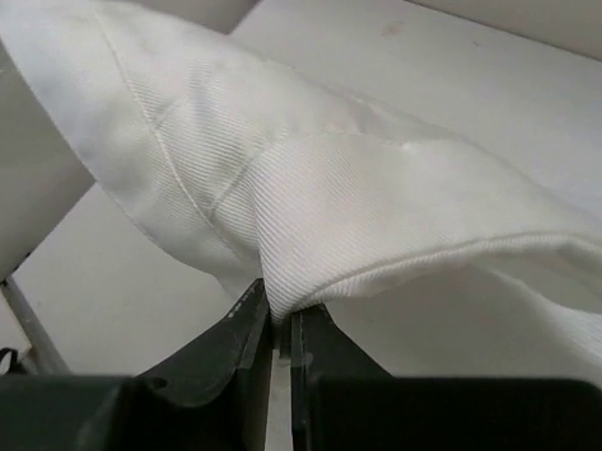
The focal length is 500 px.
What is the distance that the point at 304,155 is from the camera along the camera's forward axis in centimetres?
14.0

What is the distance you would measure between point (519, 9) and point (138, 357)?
2.039ft

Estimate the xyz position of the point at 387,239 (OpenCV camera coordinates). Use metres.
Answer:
(0.022, 0.004, 0.126)

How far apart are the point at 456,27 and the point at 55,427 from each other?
2.405 feet

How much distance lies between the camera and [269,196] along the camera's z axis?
0.423ft

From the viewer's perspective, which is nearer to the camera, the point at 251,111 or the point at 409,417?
the point at 409,417

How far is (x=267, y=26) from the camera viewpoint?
32.81 inches

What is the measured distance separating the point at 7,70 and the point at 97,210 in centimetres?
57.8

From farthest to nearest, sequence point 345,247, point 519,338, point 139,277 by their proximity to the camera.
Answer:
point 139,277, point 519,338, point 345,247

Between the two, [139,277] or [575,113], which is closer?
[575,113]

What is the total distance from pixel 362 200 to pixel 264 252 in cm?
3.1

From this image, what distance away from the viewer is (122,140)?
0.509 ft

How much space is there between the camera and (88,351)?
669 millimetres

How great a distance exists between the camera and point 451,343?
0.477 m

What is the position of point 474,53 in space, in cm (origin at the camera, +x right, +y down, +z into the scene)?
(22.2, -22.0, 63.9)

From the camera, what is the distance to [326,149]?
145 millimetres

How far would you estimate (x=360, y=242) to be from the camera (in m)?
0.122

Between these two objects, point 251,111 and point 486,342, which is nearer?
point 251,111

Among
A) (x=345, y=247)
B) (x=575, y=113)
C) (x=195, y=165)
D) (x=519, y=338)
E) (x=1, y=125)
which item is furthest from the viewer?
(x=575, y=113)

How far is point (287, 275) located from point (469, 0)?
0.609 metres

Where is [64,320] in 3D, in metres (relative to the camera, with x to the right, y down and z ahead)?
(-0.341, 0.138, 0.713)

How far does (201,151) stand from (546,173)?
481 mm

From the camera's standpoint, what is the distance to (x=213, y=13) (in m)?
0.831
